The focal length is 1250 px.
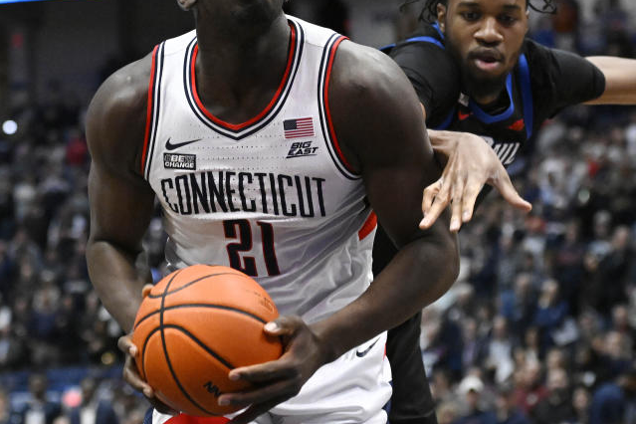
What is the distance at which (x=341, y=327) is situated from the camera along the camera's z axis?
315cm

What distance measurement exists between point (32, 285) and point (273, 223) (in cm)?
1386

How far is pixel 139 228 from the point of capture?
361 cm

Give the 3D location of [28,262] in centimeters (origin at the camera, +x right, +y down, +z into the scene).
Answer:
(-400, 69, 1730)

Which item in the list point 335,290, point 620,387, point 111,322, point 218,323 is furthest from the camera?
point 111,322

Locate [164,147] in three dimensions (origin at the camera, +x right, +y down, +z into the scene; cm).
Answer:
(-41, -17, 336)

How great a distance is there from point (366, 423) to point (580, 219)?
33.1 ft

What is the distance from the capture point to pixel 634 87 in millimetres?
4673

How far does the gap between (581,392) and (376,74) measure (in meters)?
7.78

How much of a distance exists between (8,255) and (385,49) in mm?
13916

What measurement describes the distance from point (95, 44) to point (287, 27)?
866 inches

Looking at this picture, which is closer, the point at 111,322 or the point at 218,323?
the point at 218,323

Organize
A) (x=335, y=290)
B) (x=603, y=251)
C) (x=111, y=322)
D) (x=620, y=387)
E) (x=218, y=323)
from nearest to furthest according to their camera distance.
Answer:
(x=218, y=323) → (x=335, y=290) → (x=620, y=387) → (x=603, y=251) → (x=111, y=322)

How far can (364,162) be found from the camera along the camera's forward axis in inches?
130

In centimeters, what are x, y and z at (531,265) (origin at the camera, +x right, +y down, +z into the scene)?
(217, 54, 1275)

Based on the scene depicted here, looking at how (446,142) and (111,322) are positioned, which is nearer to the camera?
(446,142)

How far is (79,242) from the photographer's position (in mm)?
17308

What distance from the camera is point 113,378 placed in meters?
13.8

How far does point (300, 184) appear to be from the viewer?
10.9ft

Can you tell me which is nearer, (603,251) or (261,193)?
(261,193)

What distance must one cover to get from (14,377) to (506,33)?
12.1m

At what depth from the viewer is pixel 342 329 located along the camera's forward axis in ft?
10.3

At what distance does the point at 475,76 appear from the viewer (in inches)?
162
